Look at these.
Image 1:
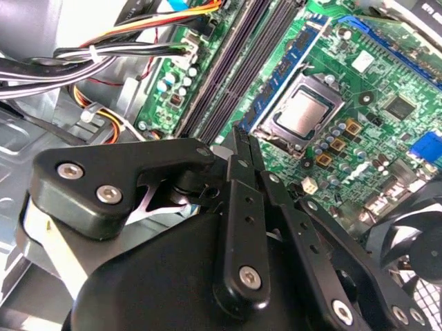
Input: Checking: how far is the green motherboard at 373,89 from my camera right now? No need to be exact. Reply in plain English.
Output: About 218 millimetres.
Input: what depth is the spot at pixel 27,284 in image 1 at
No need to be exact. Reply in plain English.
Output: About 199 millimetres from the camera.
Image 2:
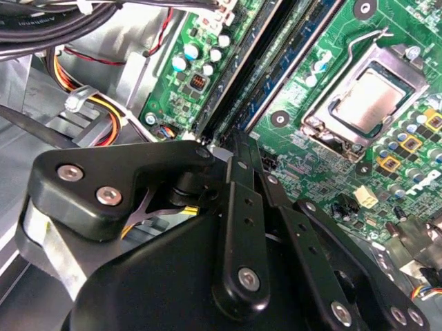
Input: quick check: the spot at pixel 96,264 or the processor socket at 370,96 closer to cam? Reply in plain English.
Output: The spot at pixel 96,264 is nearer.
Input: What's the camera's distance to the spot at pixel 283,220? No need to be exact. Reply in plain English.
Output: Roughly 97 millimetres from the viewpoint.
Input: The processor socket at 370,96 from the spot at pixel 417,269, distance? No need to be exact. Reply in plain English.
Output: ~145 millimetres
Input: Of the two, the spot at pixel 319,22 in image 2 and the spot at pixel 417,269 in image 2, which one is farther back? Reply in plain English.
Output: Probably the spot at pixel 417,269 in image 2.
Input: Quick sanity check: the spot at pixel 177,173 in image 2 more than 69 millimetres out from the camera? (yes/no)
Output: yes
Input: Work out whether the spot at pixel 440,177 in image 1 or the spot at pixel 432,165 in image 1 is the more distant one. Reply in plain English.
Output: Probably the spot at pixel 432,165 in image 1.
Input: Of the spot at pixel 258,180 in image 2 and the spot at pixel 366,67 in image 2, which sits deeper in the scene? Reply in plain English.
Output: The spot at pixel 366,67 in image 2 is further away.
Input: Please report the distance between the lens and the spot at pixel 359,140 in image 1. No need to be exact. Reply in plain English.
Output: Roughly 243 millimetres.
